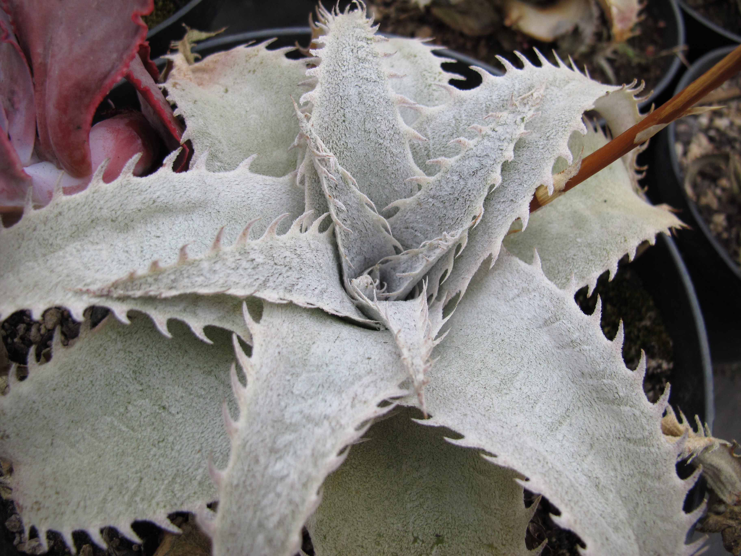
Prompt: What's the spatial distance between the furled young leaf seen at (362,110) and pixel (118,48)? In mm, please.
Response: Just about 46mm.

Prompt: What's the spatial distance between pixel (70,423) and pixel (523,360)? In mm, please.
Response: Just about 81mm.

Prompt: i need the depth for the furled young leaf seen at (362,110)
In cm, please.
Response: Somewhere near 12.3cm.

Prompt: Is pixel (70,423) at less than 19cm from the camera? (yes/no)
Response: Yes

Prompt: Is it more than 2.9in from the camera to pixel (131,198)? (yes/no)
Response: Yes

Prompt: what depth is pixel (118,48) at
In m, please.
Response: Estimated at 0.111m.

